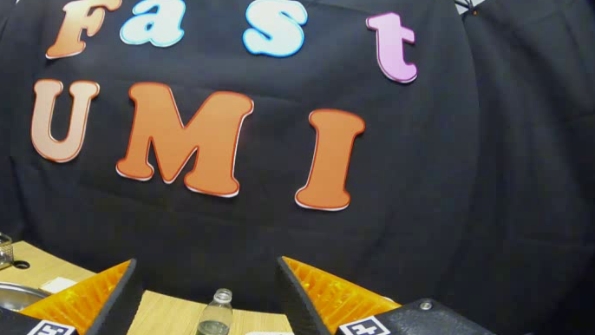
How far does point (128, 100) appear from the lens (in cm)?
68.0

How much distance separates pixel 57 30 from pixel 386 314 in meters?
1.181

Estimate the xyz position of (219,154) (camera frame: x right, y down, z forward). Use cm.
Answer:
(-19.4, -3.7, 70.3)

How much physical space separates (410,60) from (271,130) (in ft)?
1.599

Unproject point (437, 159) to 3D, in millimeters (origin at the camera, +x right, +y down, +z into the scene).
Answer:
(424, -24, 775)

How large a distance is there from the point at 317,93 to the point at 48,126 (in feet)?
2.784

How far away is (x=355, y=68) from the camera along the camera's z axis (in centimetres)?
73.5

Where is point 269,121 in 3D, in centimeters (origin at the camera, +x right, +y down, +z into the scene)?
(-6.8, -13.4, 71.6)

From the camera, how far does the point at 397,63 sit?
0.752 metres

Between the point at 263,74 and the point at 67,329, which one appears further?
the point at 263,74

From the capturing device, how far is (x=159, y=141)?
0.692 m

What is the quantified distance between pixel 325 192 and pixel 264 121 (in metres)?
0.259

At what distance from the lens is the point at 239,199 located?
719 millimetres

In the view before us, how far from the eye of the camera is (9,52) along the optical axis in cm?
57.9

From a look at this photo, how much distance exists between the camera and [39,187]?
0.662 m

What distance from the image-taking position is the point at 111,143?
68.2 centimetres

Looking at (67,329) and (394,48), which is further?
(394,48)

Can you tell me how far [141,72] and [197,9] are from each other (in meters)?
0.277

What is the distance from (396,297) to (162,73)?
1.032m

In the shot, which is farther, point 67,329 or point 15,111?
point 15,111

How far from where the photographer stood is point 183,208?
0.707 meters
